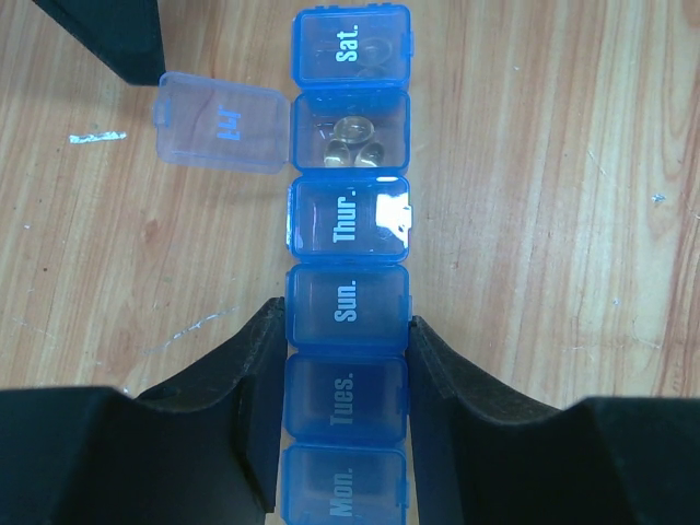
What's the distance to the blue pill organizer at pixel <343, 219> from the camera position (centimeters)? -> Close to 13.5 centimeters.
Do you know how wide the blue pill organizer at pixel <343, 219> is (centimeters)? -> 2.6 centimeters, roughly.
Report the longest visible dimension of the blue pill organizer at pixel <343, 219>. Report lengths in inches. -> Approximately 1.6 inches.
